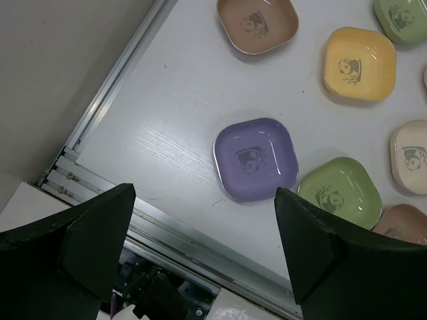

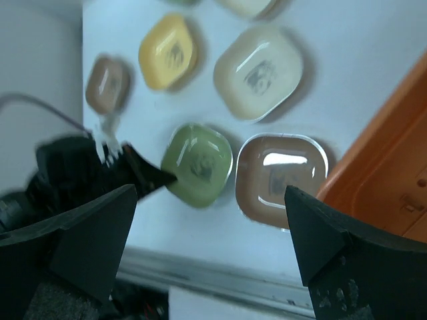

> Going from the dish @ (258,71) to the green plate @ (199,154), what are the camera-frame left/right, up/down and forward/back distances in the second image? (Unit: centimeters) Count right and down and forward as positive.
[-10.9, 14.5, 6.8]
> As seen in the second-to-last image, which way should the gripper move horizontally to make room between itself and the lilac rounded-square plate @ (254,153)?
left
